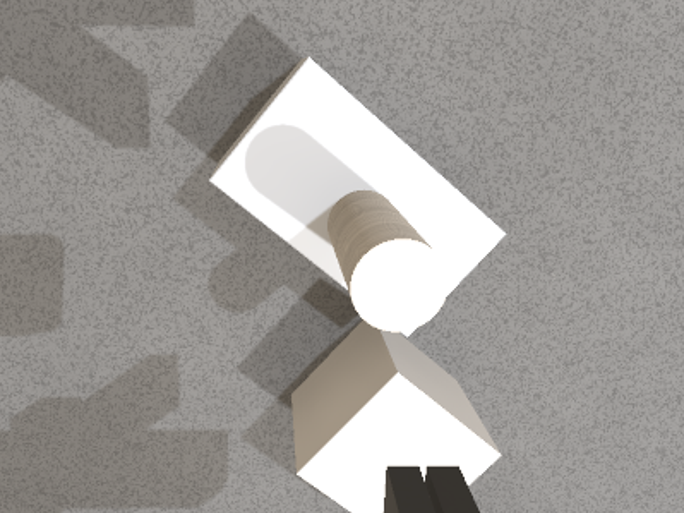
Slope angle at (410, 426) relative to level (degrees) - 0°
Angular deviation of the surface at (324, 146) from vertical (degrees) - 90°
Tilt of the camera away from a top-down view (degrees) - 19°
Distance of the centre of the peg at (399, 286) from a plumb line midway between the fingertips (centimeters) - 2.2 centimetres
